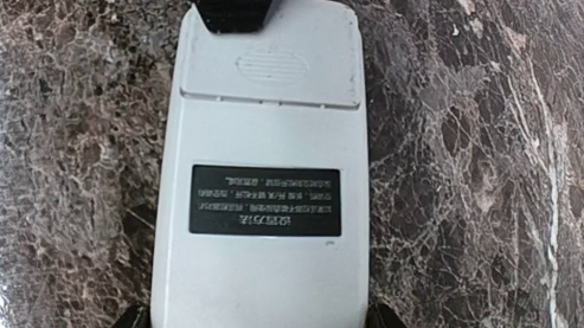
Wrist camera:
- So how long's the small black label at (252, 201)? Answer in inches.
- 1.4 inches.
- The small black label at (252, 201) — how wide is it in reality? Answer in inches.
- 0.6 inches.
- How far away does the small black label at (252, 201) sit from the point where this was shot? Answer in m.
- 0.096 meters.
